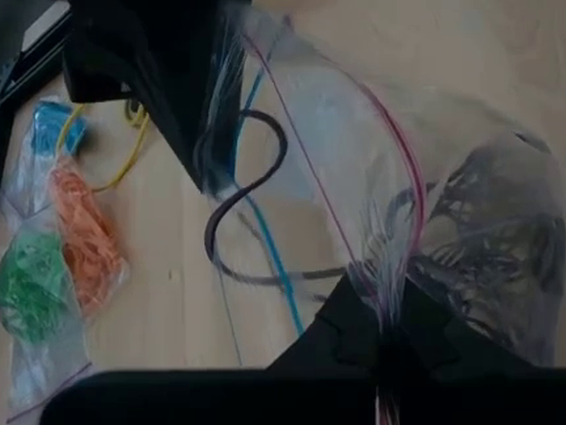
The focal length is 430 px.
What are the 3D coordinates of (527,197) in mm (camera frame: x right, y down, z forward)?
(111, -7, 180)

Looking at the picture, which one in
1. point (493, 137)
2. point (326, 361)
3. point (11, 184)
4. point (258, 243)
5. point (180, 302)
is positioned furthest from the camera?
point (11, 184)

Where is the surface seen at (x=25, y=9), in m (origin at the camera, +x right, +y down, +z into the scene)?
(-1.839, -1.463, 3.291)

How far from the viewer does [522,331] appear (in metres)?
0.163

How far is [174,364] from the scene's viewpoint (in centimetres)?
30.5

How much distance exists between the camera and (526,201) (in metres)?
0.180

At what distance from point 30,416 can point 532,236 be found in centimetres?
42.5

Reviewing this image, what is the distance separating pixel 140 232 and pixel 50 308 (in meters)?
0.095

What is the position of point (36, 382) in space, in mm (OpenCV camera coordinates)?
(-215, 149, 404)

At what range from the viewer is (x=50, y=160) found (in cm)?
48.5

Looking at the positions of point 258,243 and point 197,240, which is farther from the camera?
point 197,240

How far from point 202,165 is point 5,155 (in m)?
0.582

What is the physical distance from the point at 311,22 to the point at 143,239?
0.730 feet

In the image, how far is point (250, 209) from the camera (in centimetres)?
30.5

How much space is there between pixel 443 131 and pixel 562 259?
86 mm

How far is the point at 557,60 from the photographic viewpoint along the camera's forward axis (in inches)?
7.85

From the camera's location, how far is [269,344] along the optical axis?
0.262 meters

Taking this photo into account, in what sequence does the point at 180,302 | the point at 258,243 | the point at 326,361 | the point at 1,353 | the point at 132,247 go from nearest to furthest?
the point at 326,361 < the point at 258,243 < the point at 180,302 < the point at 132,247 < the point at 1,353

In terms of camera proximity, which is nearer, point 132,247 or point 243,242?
point 243,242

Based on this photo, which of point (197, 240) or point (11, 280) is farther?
point (11, 280)

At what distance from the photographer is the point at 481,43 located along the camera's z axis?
9.03 inches

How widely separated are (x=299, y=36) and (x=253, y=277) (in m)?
0.188

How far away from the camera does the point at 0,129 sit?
636mm
